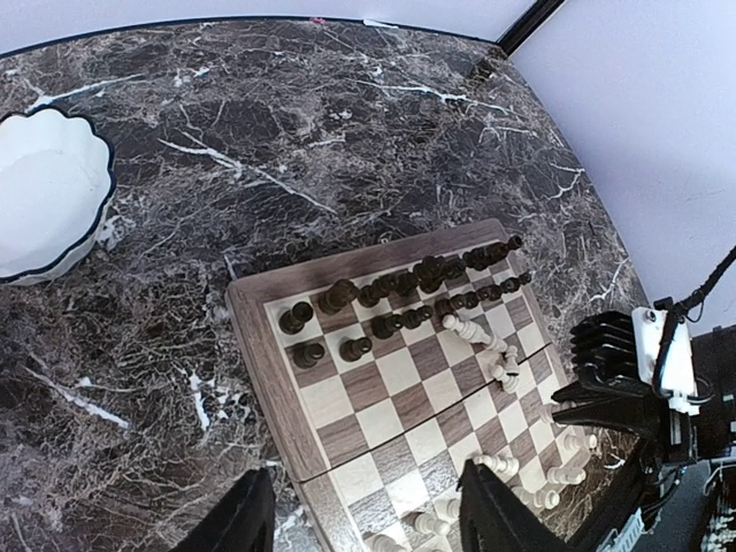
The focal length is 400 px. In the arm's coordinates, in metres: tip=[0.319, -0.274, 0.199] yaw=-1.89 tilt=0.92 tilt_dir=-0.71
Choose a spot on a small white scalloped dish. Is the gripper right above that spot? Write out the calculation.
Small white scalloped dish: at (58, 183)
Where the gripper would land: (246, 454)
Error right in the picture: about -0.174 m
Error up in the picture: about 0.178 m
Picture right, in the arm's axes = (cos(yaw), sin(yaw)) = (cos(-1.89), sin(-1.89)) = (-0.314, -0.949)
Picture up, in the arm's axes = (-sin(yaw), cos(yaw)) = (0.949, -0.314)
Move = error right * picture right + error up * picture up = -0.174 * (-0.314, -0.949) + 0.178 * (0.949, -0.314) = (0.224, 0.109) m
New position = tip + move = (0.319, -0.274) + (0.224, 0.109) = (0.543, -0.165) m
Length of the move = sqrt(0.224^2 + 0.109^2) = 0.249 m
Lined up (within 0.02 m)? 0.249 >= 0.02, so no
